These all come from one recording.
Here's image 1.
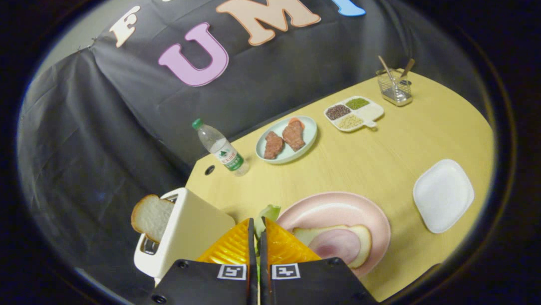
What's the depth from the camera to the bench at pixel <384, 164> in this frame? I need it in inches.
It's 11.0 inches away.

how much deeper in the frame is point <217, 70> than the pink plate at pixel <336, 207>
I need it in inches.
Around 13.9 inches, I think.

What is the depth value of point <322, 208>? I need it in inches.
The camera is 10.6 inches from point <322, 208>.

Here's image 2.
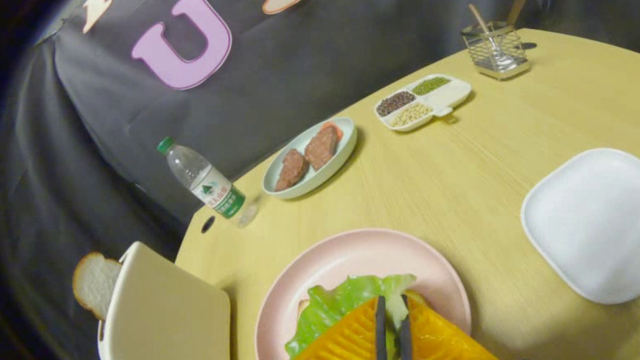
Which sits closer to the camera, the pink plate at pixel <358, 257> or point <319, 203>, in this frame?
Pretty sure it's the pink plate at pixel <358, 257>.

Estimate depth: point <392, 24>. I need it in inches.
I'd say 23.3 inches.

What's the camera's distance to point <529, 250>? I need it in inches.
Point <529, 250> sits about 6.0 inches away.

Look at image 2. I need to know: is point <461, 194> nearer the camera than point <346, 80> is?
Yes.

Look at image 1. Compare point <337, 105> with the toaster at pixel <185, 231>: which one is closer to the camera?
Going with the toaster at pixel <185, 231>.

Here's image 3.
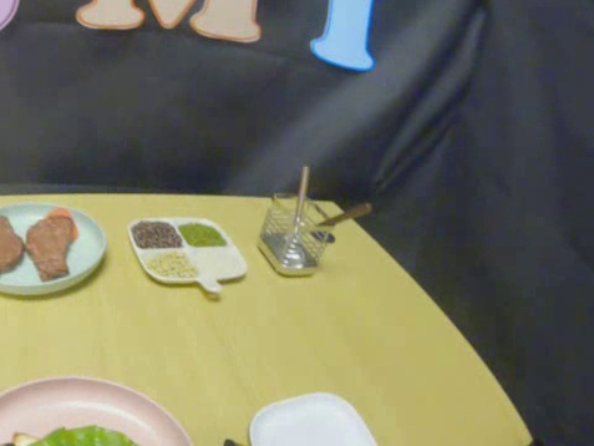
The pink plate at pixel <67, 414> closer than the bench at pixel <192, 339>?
Yes.

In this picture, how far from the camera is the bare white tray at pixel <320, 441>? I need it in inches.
Looks like 14.0 inches.

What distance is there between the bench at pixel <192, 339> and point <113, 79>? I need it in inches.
Around 22.2 inches.

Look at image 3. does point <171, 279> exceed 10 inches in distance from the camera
Yes.

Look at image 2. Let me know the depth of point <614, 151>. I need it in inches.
I'd estimate 5.0 inches.

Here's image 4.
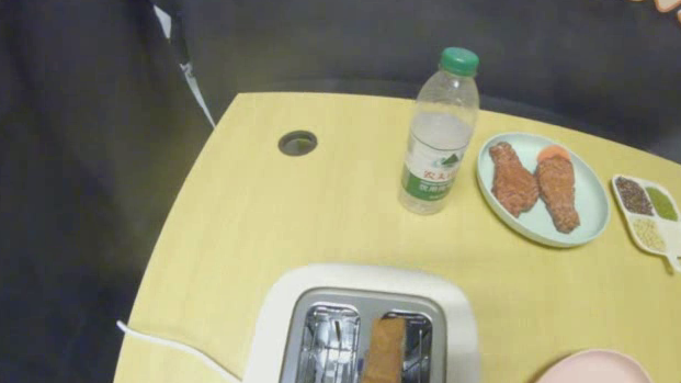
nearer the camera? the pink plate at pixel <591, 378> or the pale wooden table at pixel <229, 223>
It looks like the pink plate is nearer.

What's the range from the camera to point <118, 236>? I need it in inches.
About 22.3 inches.

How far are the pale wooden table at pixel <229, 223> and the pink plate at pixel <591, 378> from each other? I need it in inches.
Best guess: 19.2 inches.

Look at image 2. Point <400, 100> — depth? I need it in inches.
Maybe 18.7 inches.

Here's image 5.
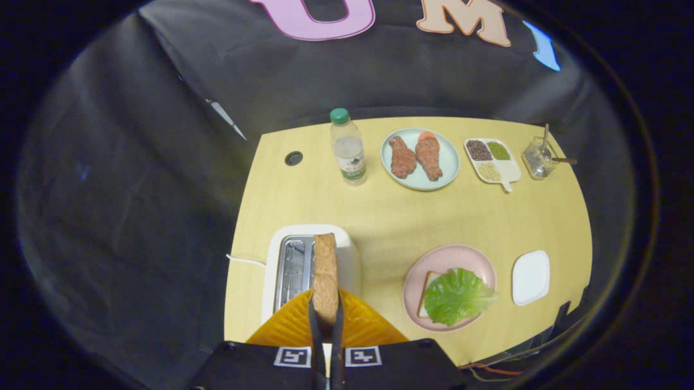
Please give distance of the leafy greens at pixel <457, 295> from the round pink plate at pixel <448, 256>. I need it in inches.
It comes to 3.9 inches.

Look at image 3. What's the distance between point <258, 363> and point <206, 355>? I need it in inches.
Around 2.4 inches, point to point.

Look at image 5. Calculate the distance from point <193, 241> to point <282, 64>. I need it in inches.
It comes to 28.4 inches.

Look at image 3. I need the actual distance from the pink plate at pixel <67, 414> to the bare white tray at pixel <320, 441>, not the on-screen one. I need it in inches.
That's roughly 9.8 inches.

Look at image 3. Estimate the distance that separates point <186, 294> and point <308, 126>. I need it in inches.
Somewhere around 22.6 inches.

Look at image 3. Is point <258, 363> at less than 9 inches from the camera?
No.

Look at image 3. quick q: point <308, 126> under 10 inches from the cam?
No.

